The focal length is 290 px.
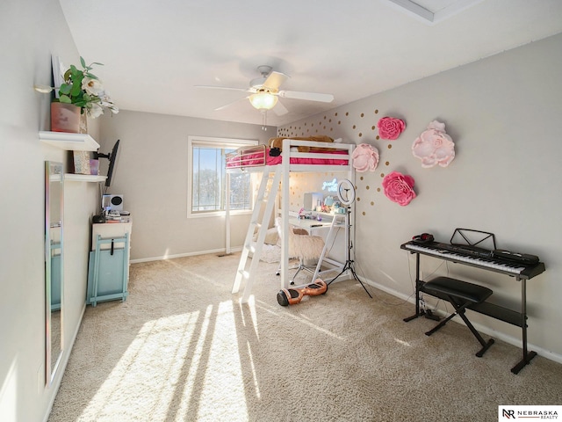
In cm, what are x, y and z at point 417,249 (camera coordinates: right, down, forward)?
(128, 36, 269)

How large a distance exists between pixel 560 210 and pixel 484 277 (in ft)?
2.62

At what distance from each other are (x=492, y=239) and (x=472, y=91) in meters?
1.34

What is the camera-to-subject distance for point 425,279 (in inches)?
122

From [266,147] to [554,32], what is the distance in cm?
272

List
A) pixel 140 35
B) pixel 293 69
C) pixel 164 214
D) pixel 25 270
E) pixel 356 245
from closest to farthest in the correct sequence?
1. pixel 25 270
2. pixel 140 35
3. pixel 293 69
4. pixel 356 245
5. pixel 164 214

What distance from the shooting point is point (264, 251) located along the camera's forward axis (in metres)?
4.85

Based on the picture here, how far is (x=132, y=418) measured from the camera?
165 centimetres

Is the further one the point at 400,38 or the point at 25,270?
the point at 400,38

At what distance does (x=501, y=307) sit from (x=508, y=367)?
0.49 m

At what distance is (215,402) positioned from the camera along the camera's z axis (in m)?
1.77

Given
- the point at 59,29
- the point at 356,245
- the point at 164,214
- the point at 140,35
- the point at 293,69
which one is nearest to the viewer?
the point at 59,29

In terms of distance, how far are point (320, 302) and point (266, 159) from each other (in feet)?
6.03

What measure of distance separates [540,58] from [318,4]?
1.82m

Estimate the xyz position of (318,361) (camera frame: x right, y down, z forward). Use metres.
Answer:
(0.28, 1.14, 2.17)

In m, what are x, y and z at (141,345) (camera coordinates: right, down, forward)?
(-1.15, 1.11, 2.36)

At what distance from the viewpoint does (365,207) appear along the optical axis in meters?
3.70

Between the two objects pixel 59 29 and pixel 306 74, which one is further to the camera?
pixel 306 74

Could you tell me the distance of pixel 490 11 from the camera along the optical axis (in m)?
1.85

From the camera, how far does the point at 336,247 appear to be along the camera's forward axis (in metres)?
4.36

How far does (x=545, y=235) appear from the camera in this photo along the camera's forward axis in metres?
2.22

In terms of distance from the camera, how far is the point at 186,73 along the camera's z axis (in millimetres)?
2871

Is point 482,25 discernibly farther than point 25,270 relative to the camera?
Yes
